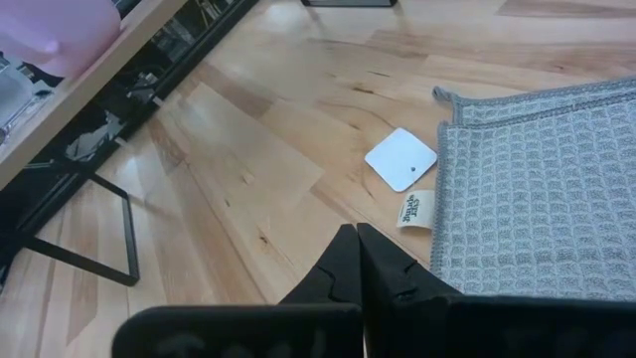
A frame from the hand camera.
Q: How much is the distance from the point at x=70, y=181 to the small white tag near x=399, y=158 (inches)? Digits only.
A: 27.2
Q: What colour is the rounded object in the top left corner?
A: It is pink.
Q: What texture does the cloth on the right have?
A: It has a waffle-like woven texture.
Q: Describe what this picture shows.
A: A dark gripper points at a wooden surface where a textured cloth lies beside a small white square, with a shelf or raised ledge holding a pink object on the left.
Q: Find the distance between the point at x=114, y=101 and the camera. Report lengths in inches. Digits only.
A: 24.2
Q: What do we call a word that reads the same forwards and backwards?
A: It is called a palindrome.
